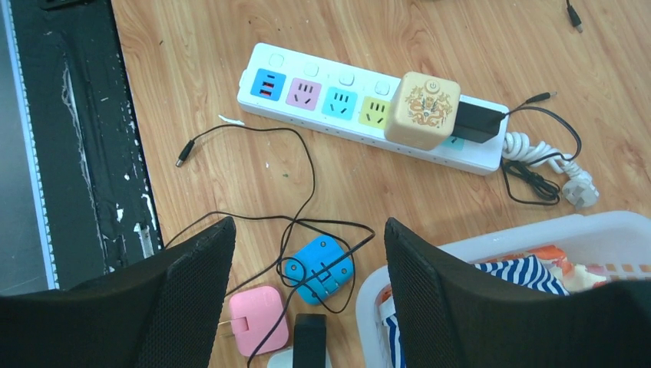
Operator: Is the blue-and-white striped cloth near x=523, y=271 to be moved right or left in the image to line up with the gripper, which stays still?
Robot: Left
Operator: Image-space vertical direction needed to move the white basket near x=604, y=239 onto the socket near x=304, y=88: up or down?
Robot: Up
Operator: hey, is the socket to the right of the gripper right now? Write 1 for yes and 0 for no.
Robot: 0
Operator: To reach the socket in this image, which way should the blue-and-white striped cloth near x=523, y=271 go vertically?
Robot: Up
